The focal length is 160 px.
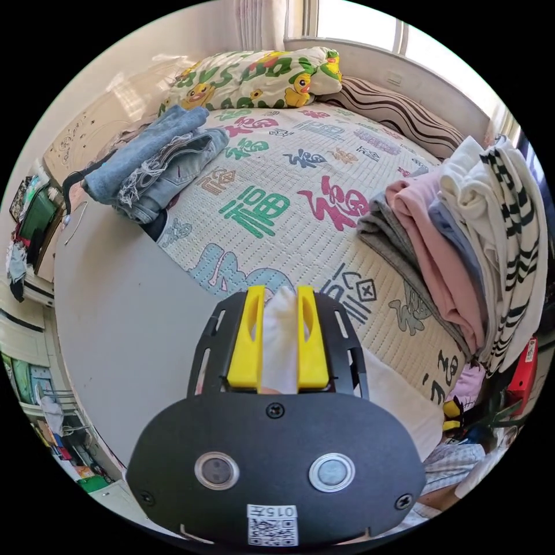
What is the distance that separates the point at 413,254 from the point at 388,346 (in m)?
0.172

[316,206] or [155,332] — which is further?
[316,206]

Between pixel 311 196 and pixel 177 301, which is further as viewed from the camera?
pixel 311 196

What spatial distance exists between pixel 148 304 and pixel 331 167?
52.2 centimetres

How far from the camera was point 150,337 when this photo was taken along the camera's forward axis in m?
0.222

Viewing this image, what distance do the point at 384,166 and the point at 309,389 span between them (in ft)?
2.033

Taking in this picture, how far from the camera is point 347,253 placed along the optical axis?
0.274 meters

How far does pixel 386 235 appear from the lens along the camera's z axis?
26.9cm

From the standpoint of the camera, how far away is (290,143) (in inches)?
15.47

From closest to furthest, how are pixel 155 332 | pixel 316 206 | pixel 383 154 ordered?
1. pixel 155 332
2. pixel 316 206
3. pixel 383 154

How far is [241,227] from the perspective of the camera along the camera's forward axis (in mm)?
293

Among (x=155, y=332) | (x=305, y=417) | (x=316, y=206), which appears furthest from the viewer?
(x=316, y=206)

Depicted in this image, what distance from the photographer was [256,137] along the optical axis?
0.410 meters

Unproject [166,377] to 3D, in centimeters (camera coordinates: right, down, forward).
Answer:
(-18.5, 15.5, 20.0)

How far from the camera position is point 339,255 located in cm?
27.3

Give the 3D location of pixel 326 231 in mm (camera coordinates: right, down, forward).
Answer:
(88, -96, 288)

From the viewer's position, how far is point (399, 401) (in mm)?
190

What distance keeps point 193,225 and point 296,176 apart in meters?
0.260

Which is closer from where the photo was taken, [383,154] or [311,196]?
[311,196]

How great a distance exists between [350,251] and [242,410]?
0.288 metres

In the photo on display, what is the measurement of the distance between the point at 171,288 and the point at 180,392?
0.583 ft

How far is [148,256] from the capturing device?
273 mm

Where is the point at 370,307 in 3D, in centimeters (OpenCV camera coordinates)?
(15.3, 4.1, 24.5)
